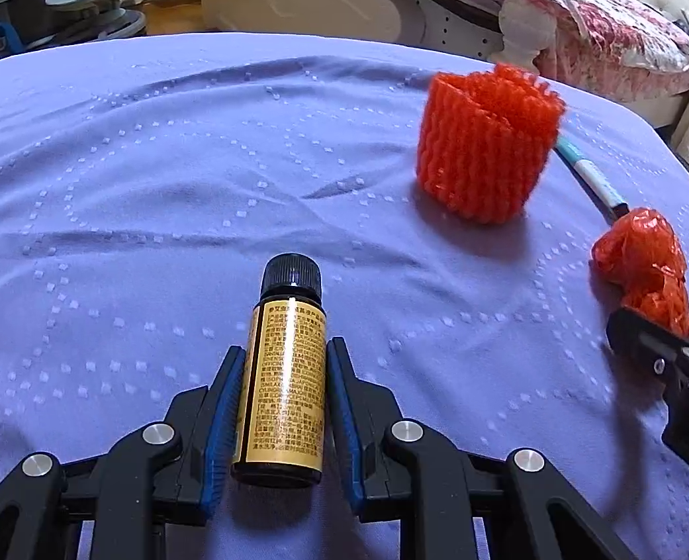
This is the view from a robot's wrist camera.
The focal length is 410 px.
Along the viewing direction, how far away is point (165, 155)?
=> The camera is 187 millimeters from point (165, 155).
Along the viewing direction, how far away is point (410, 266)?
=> The camera is 163 millimeters from point (410, 266).
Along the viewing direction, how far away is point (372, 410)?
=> The camera is 89 millimeters from point (372, 410).
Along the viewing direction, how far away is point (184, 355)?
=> The camera is 126 millimeters from point (184, 355).
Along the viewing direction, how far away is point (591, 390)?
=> The camera is 137 millimeters from point (591, 390).
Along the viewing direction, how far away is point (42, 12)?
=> The camera is 1458 millimeters from point (42, 12).
